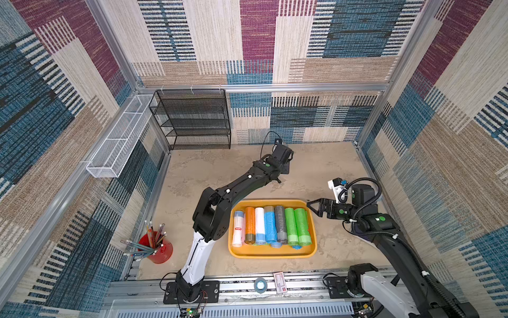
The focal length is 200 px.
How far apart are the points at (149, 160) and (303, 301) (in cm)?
97.2
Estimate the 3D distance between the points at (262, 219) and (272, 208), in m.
0.064
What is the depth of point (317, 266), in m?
0.807
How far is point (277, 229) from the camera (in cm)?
82.4
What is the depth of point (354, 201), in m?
0.642
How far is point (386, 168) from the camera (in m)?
1.034
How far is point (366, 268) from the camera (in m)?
0.666
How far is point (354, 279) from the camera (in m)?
0.670
